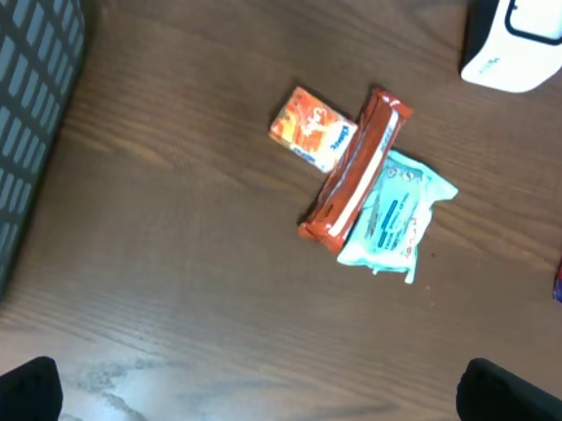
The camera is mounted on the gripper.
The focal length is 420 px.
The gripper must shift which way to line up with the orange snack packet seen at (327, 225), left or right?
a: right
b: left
a
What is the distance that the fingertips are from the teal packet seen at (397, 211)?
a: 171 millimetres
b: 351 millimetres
b
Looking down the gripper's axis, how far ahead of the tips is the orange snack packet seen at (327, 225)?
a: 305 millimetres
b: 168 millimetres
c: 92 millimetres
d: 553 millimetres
a
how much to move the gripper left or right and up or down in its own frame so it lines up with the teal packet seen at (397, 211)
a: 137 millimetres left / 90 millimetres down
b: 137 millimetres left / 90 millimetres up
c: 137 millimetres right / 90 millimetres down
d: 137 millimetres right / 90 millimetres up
c
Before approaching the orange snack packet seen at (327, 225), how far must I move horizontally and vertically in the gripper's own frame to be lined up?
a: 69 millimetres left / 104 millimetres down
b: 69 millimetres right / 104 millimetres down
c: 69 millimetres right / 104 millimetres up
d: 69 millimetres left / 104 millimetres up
b
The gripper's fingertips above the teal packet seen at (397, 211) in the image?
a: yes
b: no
b
